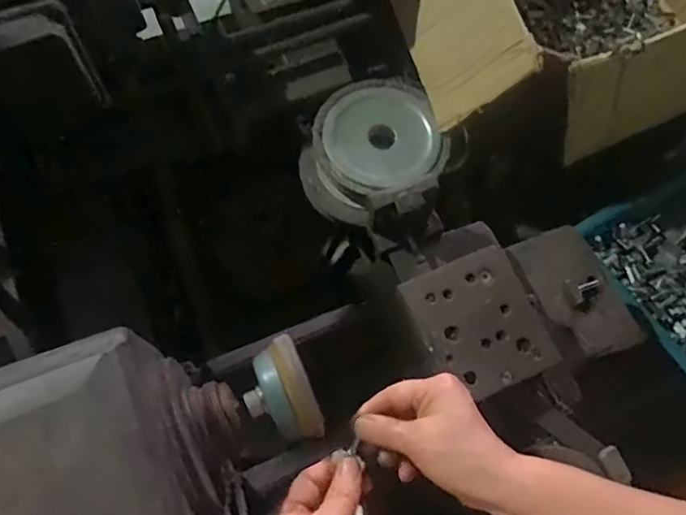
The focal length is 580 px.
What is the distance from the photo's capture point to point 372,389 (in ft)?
1.750

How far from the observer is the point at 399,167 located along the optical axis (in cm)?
68.2

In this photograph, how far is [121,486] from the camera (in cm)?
32.8

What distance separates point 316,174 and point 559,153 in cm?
29.3

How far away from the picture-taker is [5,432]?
1.089 ft

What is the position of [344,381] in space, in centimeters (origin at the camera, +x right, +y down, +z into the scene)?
(0.2, 11.6, 54.3)

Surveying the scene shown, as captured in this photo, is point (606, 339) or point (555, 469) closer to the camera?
point (555, 469)

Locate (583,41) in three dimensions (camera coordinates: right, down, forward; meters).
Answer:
(0.327, -0.294, 0.778)

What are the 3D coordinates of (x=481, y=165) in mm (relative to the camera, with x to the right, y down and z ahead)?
(179, -119, 744)

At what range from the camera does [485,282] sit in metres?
0.480

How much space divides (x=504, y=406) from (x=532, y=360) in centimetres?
5.1

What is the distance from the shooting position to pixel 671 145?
0.814m

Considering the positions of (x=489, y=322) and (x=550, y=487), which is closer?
(x=550, y=487)

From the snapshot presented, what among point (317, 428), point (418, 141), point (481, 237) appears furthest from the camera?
point (418, 141)

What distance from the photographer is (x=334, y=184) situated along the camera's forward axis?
690 mm

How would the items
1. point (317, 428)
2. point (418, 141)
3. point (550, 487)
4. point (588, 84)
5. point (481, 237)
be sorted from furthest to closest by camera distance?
point (418, 141) > point (588, 84) > point (481, 237) > point (317, 428) > point (550, 487)

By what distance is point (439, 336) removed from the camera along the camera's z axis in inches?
18.16

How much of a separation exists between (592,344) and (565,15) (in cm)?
47.6

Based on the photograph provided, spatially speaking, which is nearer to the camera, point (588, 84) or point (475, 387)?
point (475, 387)

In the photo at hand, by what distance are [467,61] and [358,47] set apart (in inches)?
7.66

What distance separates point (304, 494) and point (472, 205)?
0.485 meters

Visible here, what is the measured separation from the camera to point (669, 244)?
0.739 meters

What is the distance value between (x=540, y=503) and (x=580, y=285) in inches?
10.77
